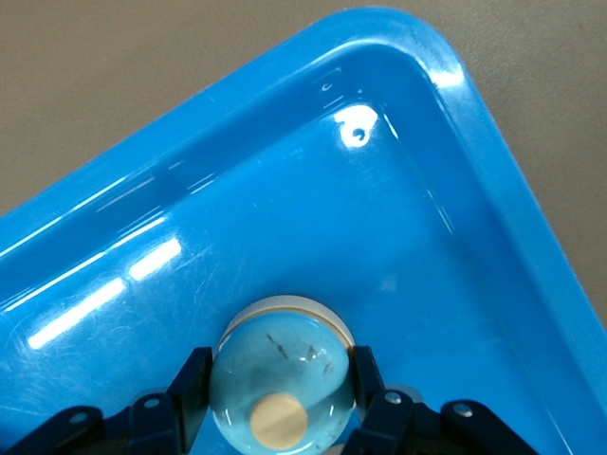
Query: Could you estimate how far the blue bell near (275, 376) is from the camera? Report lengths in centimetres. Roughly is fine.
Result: Roughly 13 centimetres.
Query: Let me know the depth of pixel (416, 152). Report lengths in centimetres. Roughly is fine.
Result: Pixel (416, 152) sits about 15 centimetres away.
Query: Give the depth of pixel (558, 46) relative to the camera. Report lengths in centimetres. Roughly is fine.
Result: The depth is 16 centimetres.
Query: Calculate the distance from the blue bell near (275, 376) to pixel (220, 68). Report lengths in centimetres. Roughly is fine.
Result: They're about 13 centimetres apart.
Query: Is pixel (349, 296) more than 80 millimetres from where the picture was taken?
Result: Yes
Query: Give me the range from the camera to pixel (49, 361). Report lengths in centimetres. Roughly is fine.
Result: 17 centimetres.
